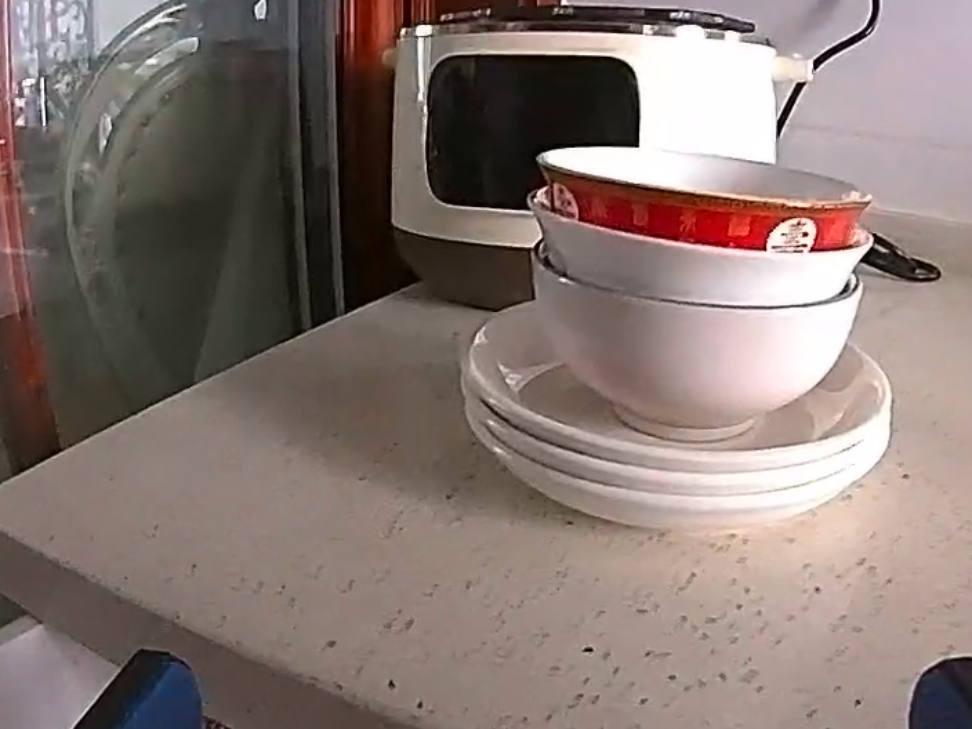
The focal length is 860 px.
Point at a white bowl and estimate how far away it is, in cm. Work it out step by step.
Location: (671, 366)
Edge pixels: (547, 335), (831, 365)
Size in the image = sqrt((831 - 547)^2 + (365 - 335)^2) = 286 px
Actual size: about 8.8 cm
Distance from the camera = focal length * actual size / size in the image = 860 * 8.8 / 286 = 26.5 cm
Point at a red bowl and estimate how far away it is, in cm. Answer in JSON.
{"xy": [693, 198], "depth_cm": 22.3}
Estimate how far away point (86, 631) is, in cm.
24.5
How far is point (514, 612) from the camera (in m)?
0.231
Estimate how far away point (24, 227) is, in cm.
40.8
